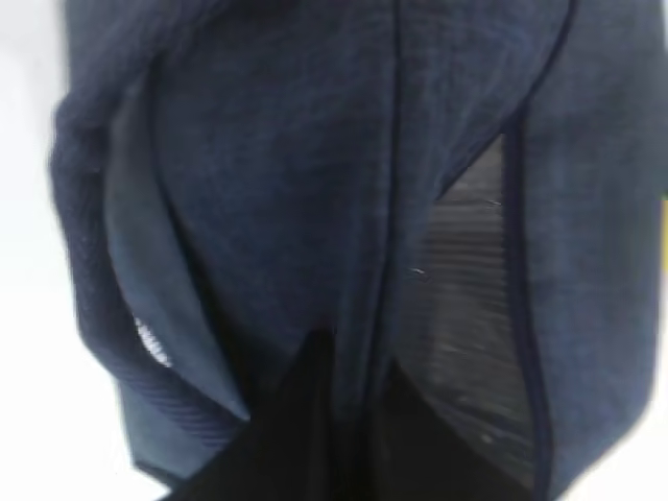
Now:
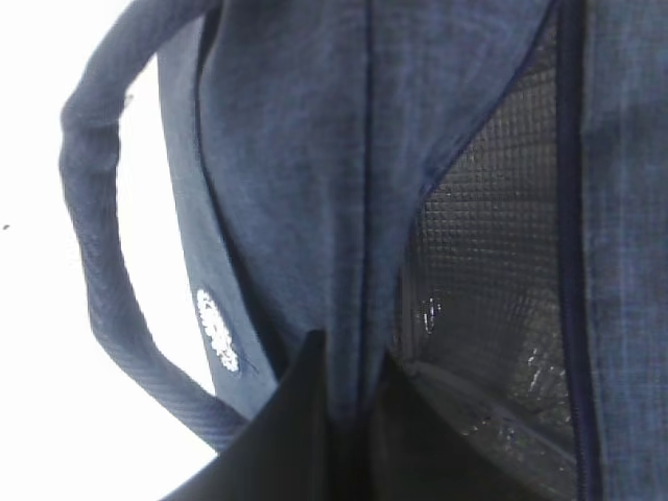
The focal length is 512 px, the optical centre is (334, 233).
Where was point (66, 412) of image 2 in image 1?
[93, 412]
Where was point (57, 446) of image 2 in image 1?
[80, 445]
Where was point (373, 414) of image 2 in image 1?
on the gripper
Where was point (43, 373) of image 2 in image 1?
[77, 371]
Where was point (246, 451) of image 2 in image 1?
on the gripper
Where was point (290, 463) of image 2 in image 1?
on the gripper
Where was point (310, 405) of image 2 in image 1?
on the gripper
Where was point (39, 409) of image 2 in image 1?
[68, 407]
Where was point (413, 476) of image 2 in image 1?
on the gripper
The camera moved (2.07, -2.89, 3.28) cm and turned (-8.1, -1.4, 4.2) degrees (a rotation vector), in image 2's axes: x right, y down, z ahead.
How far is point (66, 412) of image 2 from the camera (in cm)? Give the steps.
In image 1: (93, 412)
Lens distortion: small
With the camera's turn undone = (93, 412) rotated by (8.1, 1.4, -4.2) degrees = (128, 348)
Parallax in y = 348 - 412 = -64 px
Pixels from centre = 348 - 233 = 115 px
Depth = (focal length * move down - pixels from centre * move ahead) / parallax = (512 * (-2.89) - 115 * 3.28) / (-64) = (-1479.68 - 377.2) / (-64) = -1856.88 / (-64) = 29.0 cm
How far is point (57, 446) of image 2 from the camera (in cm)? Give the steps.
In image 1: (80, 445)
Lens distortion: small
With the camera's turn undone = (80, 445) rotated by (8.1, 1.4, -4.2) degrees = (120, 379)
Parallax in y = 379 - 446 = -67 px
Pixels from centre = 379 - 233 = 146 px
Depth = (focal length * move down - pixels from centre * move ahead) / parallax = (512 * (-2.89) - 146 * 3.28) / (-67) = (-1479.68 - 478.88) / (-67) = -1958.56 / (-67) = 29.2 cm
